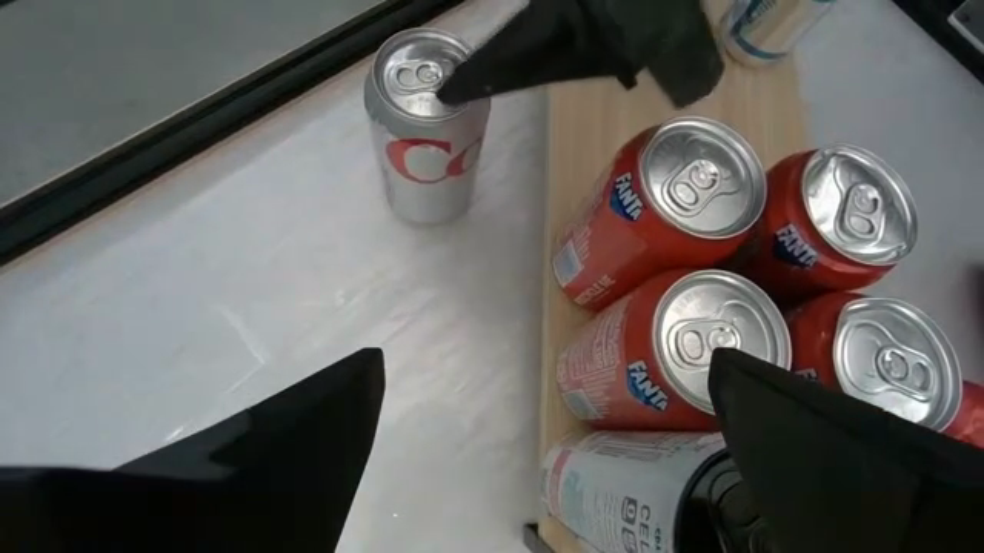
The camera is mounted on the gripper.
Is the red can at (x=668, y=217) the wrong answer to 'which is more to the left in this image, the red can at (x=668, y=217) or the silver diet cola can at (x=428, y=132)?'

Yes

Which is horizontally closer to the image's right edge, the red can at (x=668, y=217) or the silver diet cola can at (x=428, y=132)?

The red can

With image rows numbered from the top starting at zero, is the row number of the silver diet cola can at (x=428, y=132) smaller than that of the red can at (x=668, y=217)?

Yes

